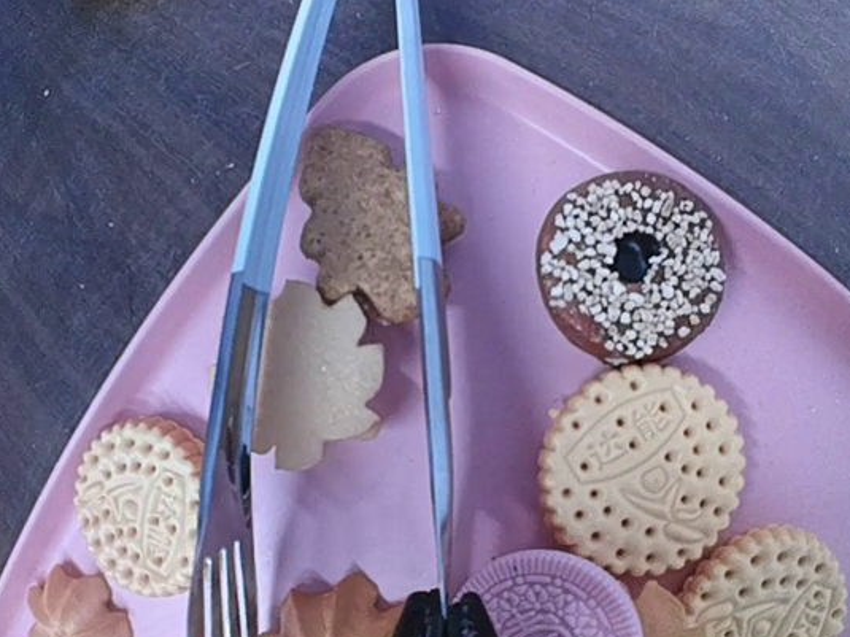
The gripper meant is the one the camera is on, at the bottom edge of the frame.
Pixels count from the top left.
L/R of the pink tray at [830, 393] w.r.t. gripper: Right.
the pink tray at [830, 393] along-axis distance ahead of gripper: 3.5 cm.
